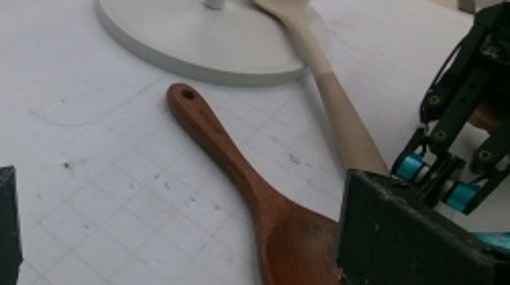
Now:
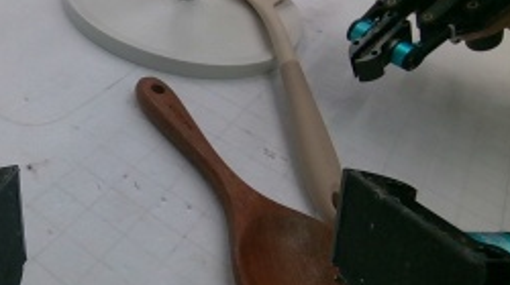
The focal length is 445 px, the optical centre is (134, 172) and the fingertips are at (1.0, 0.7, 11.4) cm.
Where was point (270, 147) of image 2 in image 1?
[295, 153]
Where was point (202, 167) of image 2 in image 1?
[231, 171]
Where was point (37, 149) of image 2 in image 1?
[74, 149]
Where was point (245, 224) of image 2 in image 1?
[272, 226]
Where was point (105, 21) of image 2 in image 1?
[136, 28]
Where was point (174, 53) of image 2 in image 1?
[203, 61]
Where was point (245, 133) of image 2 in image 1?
[271, 139]
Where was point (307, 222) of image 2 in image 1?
[330, 226]
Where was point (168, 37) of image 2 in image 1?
[197, 45]
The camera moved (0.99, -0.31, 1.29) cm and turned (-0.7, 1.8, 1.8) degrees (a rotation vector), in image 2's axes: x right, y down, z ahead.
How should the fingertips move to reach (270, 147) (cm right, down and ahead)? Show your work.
In image 1: (295, 153)
Lens distortion: small
Corrected for the turn = (295, 153) rotated by (0.7, -1.8, -1.8) degrees = (279, 143)
Shift in x = 279 − 270 = 9 px, too small to triangulate
Depth by eye ≈ 28.2 cm
Right of the camera = (x − centre x) × depth ÷ focal length = (270 − 134) × 28.2 ÷ 445 = 8.6 cm
Down from the camera = (y − centre y) × depth ÷ focal length = (147 − 172) × 28.2 ÷ 445 = -1.6 cm
From the fingertips = (right, down, depth) − fingertips = (8.6, -1.6, 28.2) − (1.0, 0.7, 11.4) = (7.6, -2.3, 16.8) cm
Between the fingers? no
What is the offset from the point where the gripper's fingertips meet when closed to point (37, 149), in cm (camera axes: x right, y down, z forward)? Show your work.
In image 1: (74, 149)
Lens distortion: small
Corrected for the turn = (74, 149) rotated by (0.7, -1.8, -1.8) degrees = (59, 146)
Shift in x = 59 − 37 = 22 px
Pixels from centre = 59 − 134 = -75 px
Depth = (focal length × move right − pixels from centre × move ahead) ÷ shift = (445 × 0.99 − (-75) × 1.29) ÷ 22 = (440.55 − (-96.75)) ÷ 22 = 537.3 ÷ 22 = 24.4 cm
Right of the camera = (x − centre x) × depth ÷ focal length = (37 − 134) × 24.4 ÷ 445 = -5.3 cm
Down from the camera = (y − centre y) × depth ÷ focal length = (149 − 172) × 24.4 ÷ 445 = -1.3 cm
From the fingertips = (right, down, depth) − fingertips = (-5.3, -1.3, 24.4) − (1.0, 0.7, 11.4) = (-6.3, -2.0, 13.0) cm
Between the fingers? no
